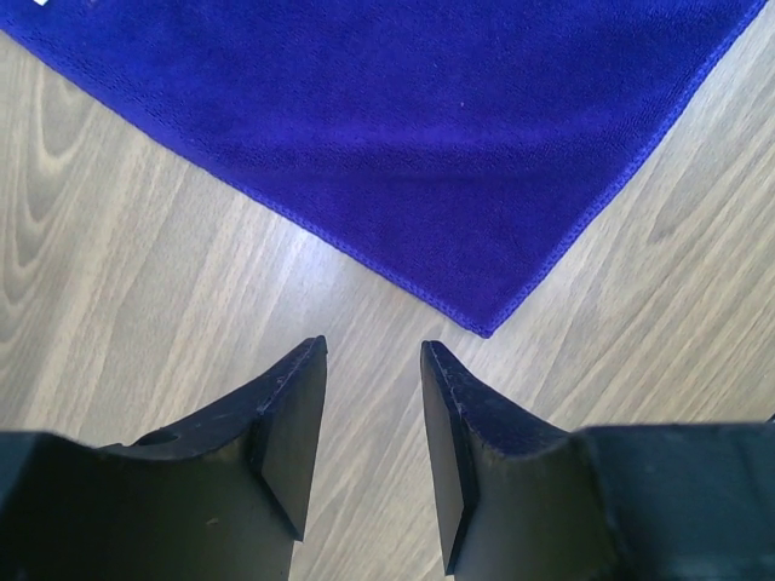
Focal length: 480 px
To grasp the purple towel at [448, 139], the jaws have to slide right.
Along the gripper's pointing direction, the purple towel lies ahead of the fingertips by 112 mm.
